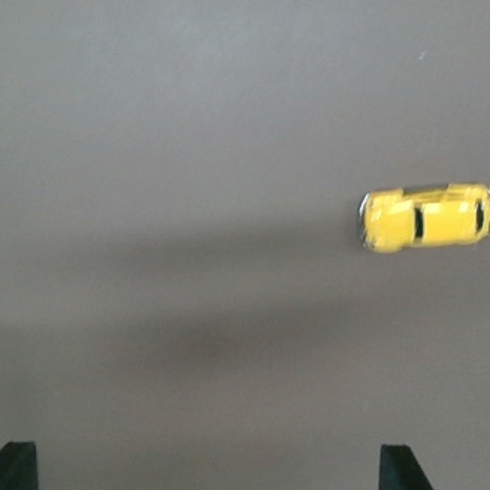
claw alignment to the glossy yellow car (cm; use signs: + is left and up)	[-16.6, 5.4]
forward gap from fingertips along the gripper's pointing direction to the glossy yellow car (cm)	29.4
